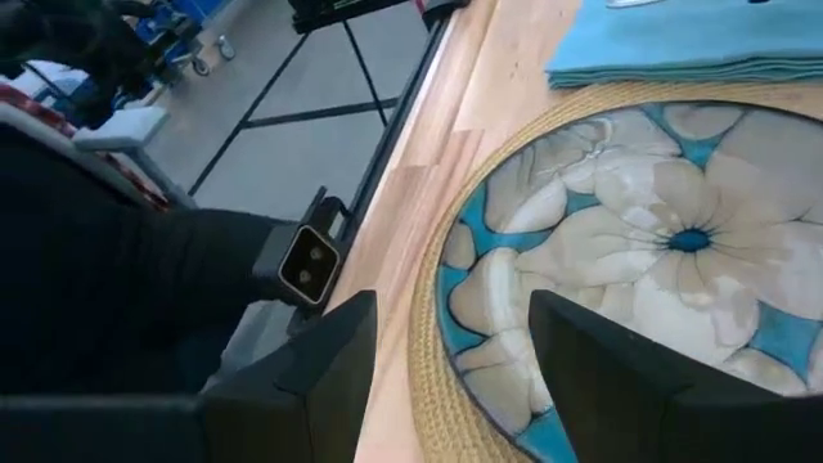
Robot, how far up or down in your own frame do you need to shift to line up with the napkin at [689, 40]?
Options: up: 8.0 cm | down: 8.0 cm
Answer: up: 8.0 cm
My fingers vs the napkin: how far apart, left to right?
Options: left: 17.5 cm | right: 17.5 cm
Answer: right: 17.5 cm
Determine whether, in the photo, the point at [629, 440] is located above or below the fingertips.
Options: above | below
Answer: below
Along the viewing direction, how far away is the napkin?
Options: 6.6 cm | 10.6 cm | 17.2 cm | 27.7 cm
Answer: 27.7 cm
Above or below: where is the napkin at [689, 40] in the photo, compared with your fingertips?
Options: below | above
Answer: above
